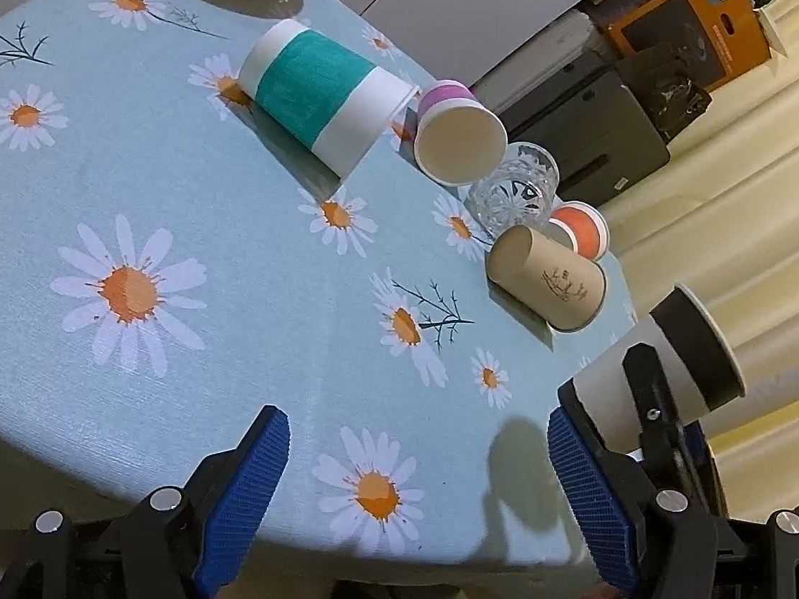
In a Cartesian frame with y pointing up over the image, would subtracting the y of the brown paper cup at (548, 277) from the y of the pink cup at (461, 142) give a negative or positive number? positive
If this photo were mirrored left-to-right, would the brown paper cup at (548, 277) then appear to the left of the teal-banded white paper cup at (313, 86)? yes
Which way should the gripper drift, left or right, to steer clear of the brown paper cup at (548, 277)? left
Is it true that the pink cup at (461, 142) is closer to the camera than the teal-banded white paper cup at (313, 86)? no
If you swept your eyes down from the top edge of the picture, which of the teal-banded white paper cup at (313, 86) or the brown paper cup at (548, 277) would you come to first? the teal-banded white paper cup
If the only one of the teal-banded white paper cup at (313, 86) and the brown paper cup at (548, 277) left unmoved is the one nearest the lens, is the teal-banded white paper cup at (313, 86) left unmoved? yes
